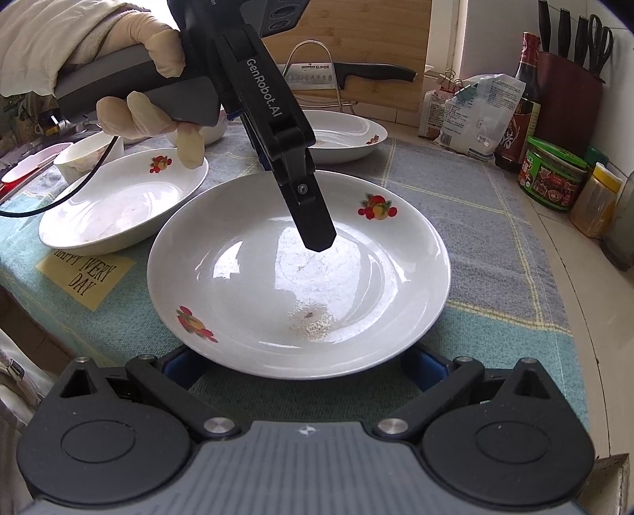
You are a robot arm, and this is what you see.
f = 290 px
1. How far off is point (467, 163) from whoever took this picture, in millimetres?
367 mm
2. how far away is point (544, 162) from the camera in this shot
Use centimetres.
27.3 cm
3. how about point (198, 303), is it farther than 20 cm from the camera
nope
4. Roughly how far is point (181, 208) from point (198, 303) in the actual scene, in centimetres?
7.4 cm
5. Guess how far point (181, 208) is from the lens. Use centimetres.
19.1 cm
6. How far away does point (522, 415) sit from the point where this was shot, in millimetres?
48 mm
